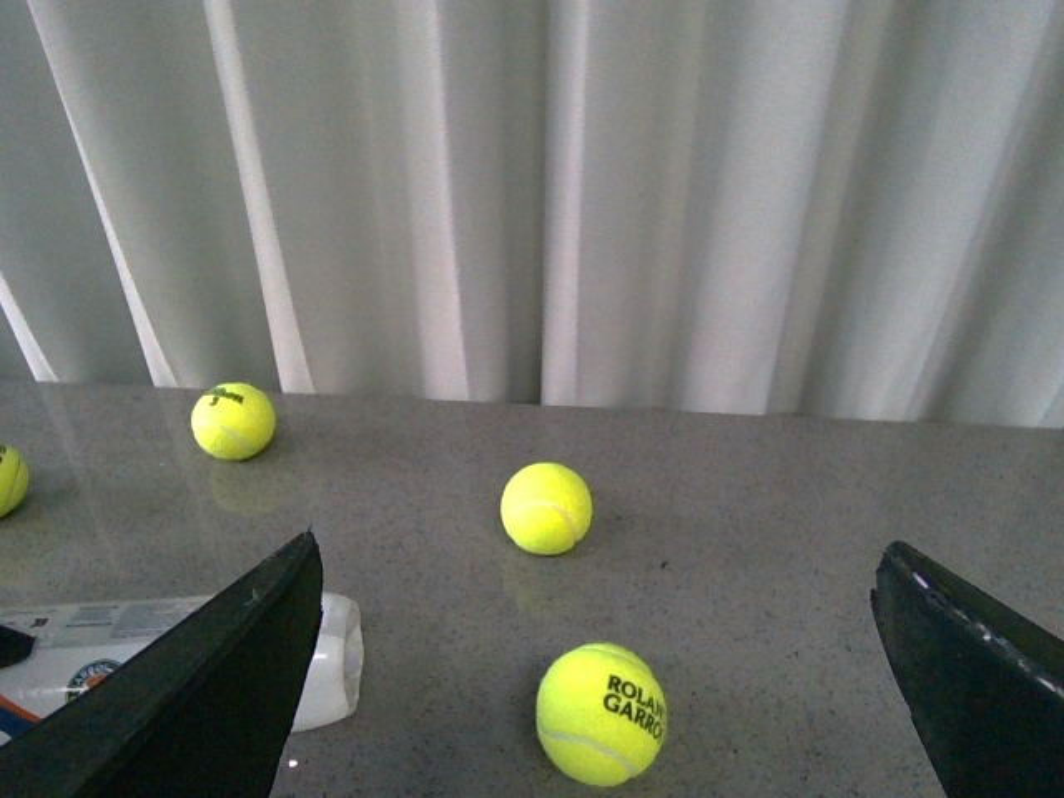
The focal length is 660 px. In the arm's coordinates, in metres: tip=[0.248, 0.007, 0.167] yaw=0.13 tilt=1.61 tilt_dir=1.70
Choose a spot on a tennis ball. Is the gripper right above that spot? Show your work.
Tennis ball: pixel (600, 702)
Going straight down, the gripper lands: below the picture
Error right in the picture ≈ 0.019 m
Error up in the picture ≈ 0.140 m
Picture right, in the arm's axes = (cos(yaw), sin(yaw)) = (cos(0.13), sin(0.13)) = (0.992, 0.130)
Picture up, in the arm's axes = (-sin(yaw), cos(yaw)) = (-0.130, 0.992)
Move = error right * picture right + error up * picture up = 0.019 * (0.992, 0.130) + 0.140 * (-0.130, 0.992) = (0.001, 0.141) m
Goal = tip + move = (0.248, 0.007) + (0.001, 0.141) = (0.249, 0.148) m
Length of the move = sqrt(0.001^2 + 0.141^2) = 0.141 m
Lined up (within 0.02 m)? 0.141 >= 0.02, so no
